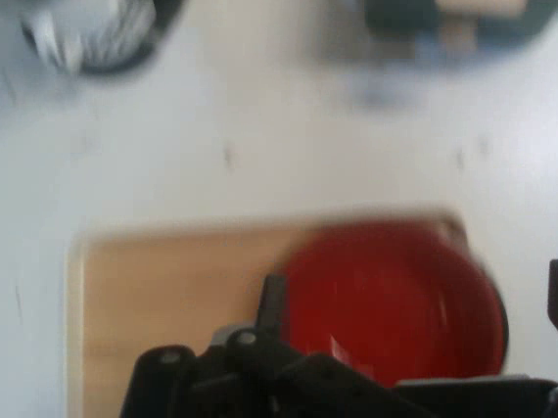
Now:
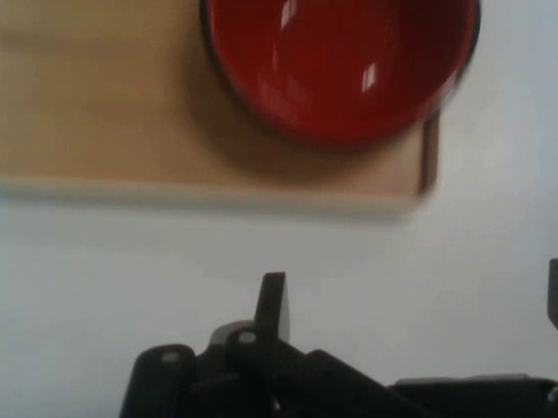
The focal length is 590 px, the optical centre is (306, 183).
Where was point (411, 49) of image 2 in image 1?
[452, 334]
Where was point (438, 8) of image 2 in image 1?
[470, 306]
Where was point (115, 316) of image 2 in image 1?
out of view
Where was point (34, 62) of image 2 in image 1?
[125, 379]
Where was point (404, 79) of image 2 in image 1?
[450, 364]
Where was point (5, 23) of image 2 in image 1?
[96, 347]
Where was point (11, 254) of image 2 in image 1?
out of view
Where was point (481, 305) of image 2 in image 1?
out of view
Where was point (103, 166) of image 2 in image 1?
out of view
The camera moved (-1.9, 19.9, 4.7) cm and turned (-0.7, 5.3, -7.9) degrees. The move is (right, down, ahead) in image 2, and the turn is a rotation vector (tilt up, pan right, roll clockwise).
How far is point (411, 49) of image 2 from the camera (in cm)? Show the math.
Same point in image 1: (452, 334)
Lens distortion: small
With the camera's turn undone = (452, 334) rotated by (0.7, -5.3, 7.9) degrees = (374, 338)
Parallax in y = 338 - 49 = 289 px
Pixels from centre = 338 - 183 = 155 px
Depth = (focal length × move down - pixels from centre × move ahead) / parallax = (590 × 19.9 - 155 × 4.7) / 289 = (11741 - 728.5) / 289 = 11012.5 / 289 = 38.1 cm
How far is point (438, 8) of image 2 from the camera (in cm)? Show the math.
Same point in image 1: (470, 306)
Lens distortion: small
With the camera's turn undone = (470, 306) rotated by (0.7, -5.3, 7.9) degrees = (395, 313)
Parallax in y = 313 - 8 = 305 px
Pixels from centre = 313 - 183 = 130 px
Depth = (focal length × move down - pixels from centre × move ahead) / parallax = (590 × 19.9 - 130 × 4.7) / 305 = (11741 - 611) / 305 = 11130 / 305 = 36.5 cm
